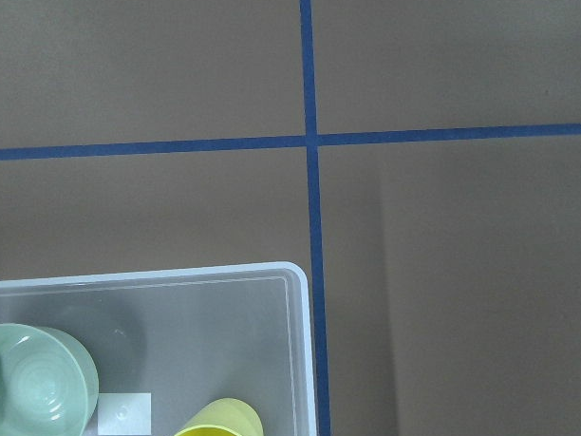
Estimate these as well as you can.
What's the distance to pixel (504, 192) from the camera position in cm? Roughly is fine. Just the number.
Answer:
38
What's the distance to pixel (436, 317) from the camera position in cm? Roughly is fine. Just the number.
Answer:
37
What's the distance to pixel (336, 190) from the camera position in cm? Roughly is fine. Just the number.
Answer:
38
